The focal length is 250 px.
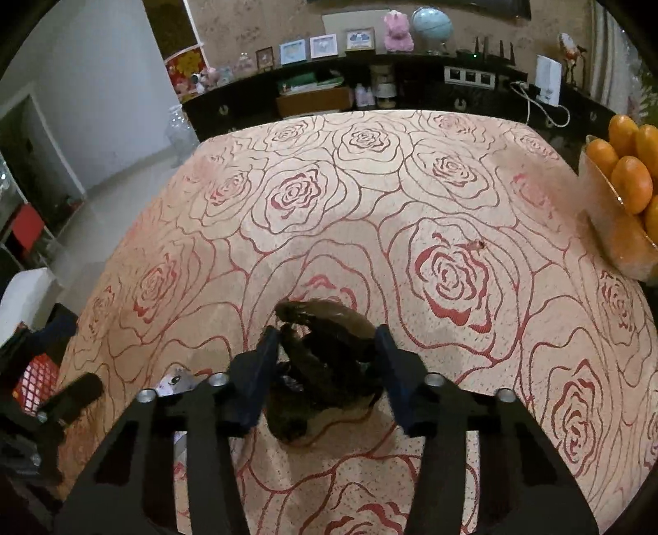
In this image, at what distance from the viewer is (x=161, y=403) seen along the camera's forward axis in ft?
0.205

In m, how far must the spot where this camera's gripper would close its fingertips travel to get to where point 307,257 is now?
0.081

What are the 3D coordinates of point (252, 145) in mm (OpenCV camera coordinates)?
(-119, -199, 358)

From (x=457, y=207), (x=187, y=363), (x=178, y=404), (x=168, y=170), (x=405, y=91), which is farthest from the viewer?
(x=168, y=170)

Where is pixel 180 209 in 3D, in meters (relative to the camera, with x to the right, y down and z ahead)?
(-0.190, -0.080, 0.284)

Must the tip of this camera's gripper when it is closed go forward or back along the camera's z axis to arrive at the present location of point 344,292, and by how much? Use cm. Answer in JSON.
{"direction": "forward", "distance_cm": 3.9}

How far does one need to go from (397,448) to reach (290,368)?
0.072 m

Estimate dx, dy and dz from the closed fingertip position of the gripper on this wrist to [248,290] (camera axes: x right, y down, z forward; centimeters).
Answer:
(-6.0, -2.2, 5.4)

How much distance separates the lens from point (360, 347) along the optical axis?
106 millimetres

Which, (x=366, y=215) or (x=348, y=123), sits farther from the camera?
(x=348, y=123)

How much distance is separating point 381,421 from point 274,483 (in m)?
0.070

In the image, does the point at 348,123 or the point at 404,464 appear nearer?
the point at 404,464

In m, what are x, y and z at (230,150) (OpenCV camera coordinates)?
(-0.161, -0.202, 0.370)

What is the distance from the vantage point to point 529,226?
0.170m

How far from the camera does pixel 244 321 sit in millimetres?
168

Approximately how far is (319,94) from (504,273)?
1.183 metres

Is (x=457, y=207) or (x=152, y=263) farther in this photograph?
(x=152, y=263)

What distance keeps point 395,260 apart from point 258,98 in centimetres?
121.8

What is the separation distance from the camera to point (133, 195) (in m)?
1.453

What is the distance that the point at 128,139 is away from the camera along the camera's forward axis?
1.599 meters

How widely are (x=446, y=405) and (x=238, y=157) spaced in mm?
389

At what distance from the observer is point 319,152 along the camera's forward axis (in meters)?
0.297

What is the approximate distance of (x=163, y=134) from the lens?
1.591 meters

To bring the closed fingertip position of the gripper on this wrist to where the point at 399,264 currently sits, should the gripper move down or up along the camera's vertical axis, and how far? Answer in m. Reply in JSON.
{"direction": "up", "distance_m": 0.041}

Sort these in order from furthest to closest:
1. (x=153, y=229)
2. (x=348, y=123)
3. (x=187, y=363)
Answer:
(x=348, y=123) → (x=153, y=229) → (x=187, y=363)

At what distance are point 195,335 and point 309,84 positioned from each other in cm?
123.7

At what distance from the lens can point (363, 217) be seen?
0.684 feet
